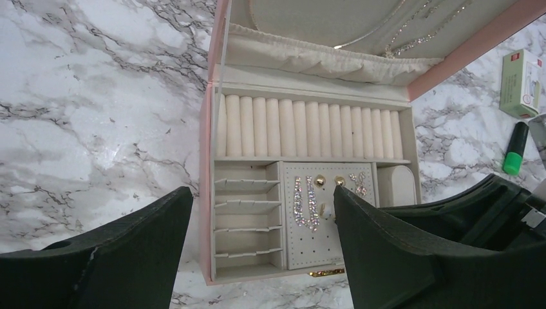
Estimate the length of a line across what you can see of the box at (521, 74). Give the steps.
True size ≈ 12.1 cm
Edge pixels: (518, 118), (523, 49)
Size in the image = √((523 − 518)² + (118 − 49)²) = 69 px
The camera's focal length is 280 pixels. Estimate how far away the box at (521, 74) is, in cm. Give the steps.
Depth = focal length × true size / size in the image = 280 × 12.1 / 69 = 49.1 cm
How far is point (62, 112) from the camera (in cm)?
27.0
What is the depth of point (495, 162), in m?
0.47
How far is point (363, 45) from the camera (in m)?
0.24
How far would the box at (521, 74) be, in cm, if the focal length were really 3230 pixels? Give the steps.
Depth = focal length × true size / size in the image = 3230 × 12.1 / 69 = 566.4 cm
